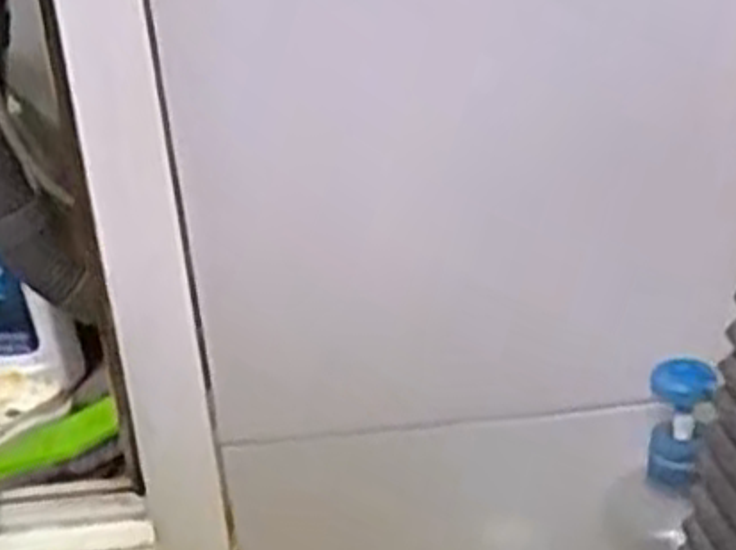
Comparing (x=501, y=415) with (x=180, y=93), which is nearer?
(x=180, y=93)

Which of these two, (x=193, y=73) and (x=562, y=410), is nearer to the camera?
(x=193, y=73)

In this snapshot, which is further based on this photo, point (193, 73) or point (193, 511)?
point (193, 511)

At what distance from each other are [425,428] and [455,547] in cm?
8.7

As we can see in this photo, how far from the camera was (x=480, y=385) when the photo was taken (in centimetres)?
66.9

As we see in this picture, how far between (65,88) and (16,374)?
31.1 cm

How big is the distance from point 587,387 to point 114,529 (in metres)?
0.278

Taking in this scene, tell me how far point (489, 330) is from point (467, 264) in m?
0.040

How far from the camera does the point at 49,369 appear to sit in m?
0.881

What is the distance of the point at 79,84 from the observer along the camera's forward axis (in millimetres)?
604

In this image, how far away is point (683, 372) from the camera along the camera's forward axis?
0.581 metres

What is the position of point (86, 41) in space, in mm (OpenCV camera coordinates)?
(-133, -110, 593)

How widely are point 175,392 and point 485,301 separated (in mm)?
171

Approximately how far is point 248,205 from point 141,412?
0.426 feet

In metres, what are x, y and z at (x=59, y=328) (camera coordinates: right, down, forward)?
(-0.217, 0.038, 0.871)

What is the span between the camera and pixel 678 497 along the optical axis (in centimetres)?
58.8

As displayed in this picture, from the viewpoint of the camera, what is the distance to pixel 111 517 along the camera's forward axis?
2.296 feet

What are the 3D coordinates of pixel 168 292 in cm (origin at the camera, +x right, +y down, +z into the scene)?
(-10.1, 0.9, 62.7)

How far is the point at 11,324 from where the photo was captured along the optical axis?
867 mm

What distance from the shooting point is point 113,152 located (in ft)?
1.986

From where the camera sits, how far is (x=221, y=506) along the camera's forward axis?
66.0 cm
